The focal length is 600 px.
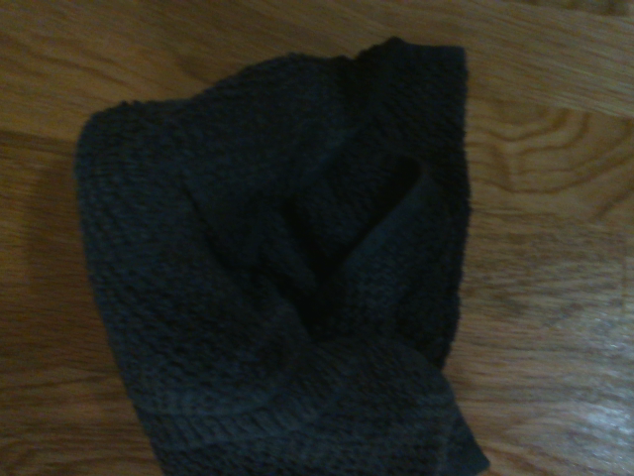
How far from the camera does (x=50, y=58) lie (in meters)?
0.291

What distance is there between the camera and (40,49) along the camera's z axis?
29.2cm

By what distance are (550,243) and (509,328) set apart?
0.138 ft

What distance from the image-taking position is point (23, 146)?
0.283 metres

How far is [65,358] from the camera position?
0.862ft

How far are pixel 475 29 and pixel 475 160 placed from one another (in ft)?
0.213

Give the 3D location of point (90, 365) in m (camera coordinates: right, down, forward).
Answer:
(-0.098, 0.057, 0.262)

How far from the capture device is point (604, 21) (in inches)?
11.27

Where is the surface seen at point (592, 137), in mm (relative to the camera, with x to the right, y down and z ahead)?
(125, -43, 275)

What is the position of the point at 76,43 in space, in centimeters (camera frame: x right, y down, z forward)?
(-11.6, -9.1, 29.2)

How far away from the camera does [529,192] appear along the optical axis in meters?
0.272

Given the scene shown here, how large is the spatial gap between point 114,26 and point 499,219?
0.671 ft

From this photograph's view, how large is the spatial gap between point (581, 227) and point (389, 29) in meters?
0.128

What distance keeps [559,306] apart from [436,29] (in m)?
0.140

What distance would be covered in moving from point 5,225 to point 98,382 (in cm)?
8.4

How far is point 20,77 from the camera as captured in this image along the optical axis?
0.290 m

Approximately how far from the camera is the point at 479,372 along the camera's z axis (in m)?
0.258

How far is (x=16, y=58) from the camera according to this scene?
29.2 cm
